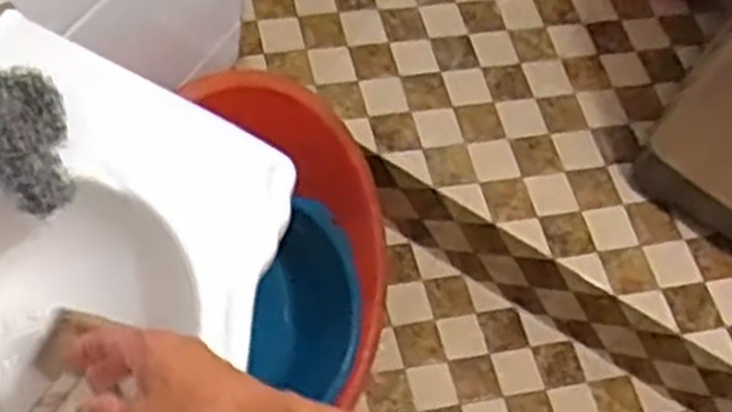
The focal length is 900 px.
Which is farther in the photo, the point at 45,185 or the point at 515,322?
the point at 515,322

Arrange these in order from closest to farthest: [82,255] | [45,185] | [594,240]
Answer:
[45,185] → [82,255] → [594,240]

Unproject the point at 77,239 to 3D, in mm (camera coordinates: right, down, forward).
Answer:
(-248, 29, 760)

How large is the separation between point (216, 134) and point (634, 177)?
2.943 feet

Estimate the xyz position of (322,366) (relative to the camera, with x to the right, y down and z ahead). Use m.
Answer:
(-0.068, 0.246, 1.392)

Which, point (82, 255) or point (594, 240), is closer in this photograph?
point (82, 255)

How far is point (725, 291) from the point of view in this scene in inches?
54.71

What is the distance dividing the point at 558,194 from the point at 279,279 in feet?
1.472

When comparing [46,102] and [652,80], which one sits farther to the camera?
[652,80]

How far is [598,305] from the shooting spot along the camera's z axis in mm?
1423

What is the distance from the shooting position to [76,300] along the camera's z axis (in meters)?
0.758

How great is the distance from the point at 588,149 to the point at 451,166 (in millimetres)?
227

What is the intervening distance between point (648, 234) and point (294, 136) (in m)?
0.568

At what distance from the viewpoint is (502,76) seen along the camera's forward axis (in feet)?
5.011

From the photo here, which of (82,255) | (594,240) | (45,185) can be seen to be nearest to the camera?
(45,185)

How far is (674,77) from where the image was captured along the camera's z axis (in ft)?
5.008

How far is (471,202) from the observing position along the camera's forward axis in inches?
55.19

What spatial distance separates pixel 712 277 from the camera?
1.410 m

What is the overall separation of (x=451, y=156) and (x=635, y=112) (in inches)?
13.15

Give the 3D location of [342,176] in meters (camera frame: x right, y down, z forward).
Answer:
(-0.036, -0.045, 1.343)

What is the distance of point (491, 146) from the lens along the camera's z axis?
1.450 meters

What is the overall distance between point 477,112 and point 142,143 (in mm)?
811

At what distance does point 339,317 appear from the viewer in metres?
1.395
